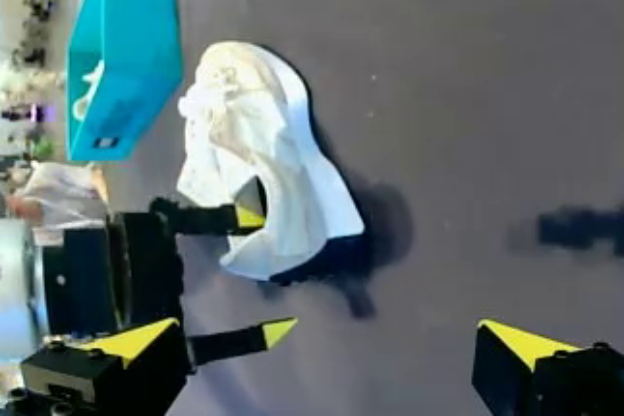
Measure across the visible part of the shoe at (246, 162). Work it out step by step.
Physical span ~ 14.7 cm
Edges: (178, 192), (313, 134)
Span in the image = sqrt((313 - 178)**2 + (192 - 134)**2) = 147 px
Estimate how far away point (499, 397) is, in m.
0.086
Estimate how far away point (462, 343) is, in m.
0.297
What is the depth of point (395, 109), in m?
0.335
